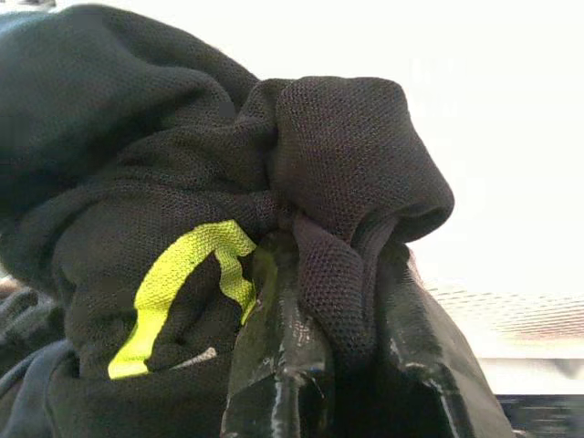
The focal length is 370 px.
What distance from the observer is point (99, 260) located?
0.084m

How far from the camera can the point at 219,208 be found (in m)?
0.088

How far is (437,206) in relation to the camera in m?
0.072

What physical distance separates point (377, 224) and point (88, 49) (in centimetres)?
7.2

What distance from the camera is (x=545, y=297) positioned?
262 mm

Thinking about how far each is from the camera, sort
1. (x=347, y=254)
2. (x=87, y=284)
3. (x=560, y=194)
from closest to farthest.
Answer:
(x=347, y=254)
(x=87, y=284)
(x=560, y=194)

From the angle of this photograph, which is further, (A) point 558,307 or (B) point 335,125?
(A) point 558,307

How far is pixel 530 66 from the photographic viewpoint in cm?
18.6

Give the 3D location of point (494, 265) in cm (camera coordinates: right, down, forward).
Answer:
(13.3, 3.1, 25.1)

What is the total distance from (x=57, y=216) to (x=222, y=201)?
0.043 m

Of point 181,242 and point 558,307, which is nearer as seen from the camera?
point 181,242

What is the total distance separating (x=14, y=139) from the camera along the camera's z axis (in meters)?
0.084

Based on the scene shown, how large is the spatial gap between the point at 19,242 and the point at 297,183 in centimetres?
7.9

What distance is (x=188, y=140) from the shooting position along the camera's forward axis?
0.086m

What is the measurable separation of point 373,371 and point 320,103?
4.9 cm

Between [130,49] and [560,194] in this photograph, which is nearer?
[130,49]

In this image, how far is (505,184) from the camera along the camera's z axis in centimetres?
21.6

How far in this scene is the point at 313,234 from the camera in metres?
0.068

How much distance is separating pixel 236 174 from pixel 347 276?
1.69 inches

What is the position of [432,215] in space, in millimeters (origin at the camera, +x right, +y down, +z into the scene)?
(27, -1, 74)

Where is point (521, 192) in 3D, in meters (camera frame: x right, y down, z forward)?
(0.132, -0.016, 0.218)

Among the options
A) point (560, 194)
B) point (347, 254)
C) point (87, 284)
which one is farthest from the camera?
point (560, 194)
